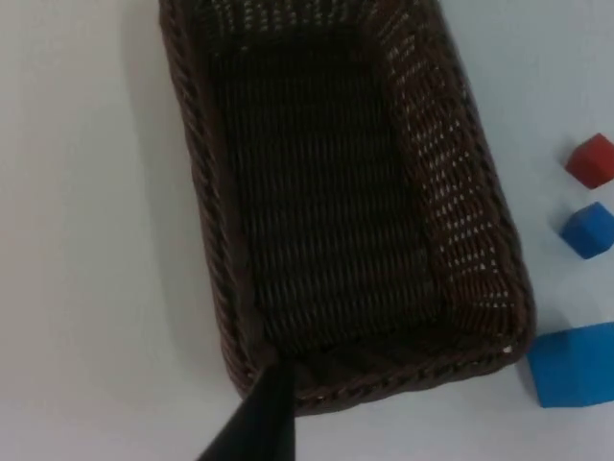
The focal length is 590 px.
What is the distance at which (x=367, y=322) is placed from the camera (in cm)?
39.5

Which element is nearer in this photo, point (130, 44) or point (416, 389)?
point (416, 389)

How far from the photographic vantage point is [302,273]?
394 millimetres

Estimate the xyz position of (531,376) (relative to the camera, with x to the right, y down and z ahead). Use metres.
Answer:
(0.159, 0.098, 0.426)

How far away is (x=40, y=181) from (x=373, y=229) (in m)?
0.22

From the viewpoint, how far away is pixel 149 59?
0.43m

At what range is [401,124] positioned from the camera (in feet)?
1.45

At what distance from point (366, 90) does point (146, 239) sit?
0.658 feet

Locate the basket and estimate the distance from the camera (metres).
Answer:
[480, 183], 0.378 metres

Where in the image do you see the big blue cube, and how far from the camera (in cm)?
(575,365), 40.0 cm

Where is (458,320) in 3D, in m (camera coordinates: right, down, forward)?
(0.099, 0.053, 0.397)

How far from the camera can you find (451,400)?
15.92 inches

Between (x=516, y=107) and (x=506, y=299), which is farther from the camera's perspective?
(x=516, y=107)

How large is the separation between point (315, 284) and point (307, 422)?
3.45 inches

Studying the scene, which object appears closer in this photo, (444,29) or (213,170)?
(213,170)

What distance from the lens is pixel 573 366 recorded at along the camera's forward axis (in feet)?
1.31

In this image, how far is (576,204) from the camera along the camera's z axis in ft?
1.59

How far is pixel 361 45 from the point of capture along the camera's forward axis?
0.46 metres

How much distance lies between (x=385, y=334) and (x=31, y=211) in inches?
9.46
